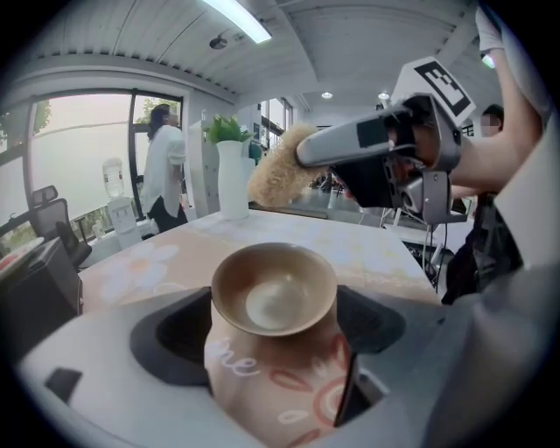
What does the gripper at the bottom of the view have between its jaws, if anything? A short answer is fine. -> A brownish bowl
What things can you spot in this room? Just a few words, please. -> Bowl, table, vase with greenery, fuzzy duster, water dispenser, office chair, people
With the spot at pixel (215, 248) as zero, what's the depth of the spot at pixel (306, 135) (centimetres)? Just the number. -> -12.2
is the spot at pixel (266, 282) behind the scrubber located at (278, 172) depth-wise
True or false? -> true
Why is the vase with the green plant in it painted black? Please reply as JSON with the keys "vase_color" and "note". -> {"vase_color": "white", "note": "The vase holding the green plant is white, not black."}
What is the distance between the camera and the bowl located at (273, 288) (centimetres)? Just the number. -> 14.7
